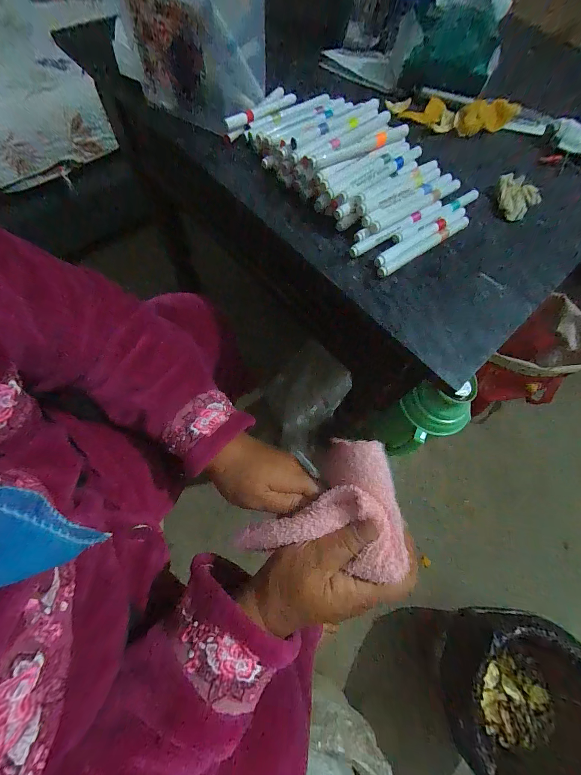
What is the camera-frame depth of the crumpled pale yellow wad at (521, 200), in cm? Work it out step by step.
Opposite edges: (513, 173), (513, 222)
True size across the line of sight: about 6.0 cm
Size in the image = 222 - 173 = 49 px
Focal length: about 280 px
Depth = focal length * true size / size in the image = 280 * 6.0 / 49 = 34.3 cm
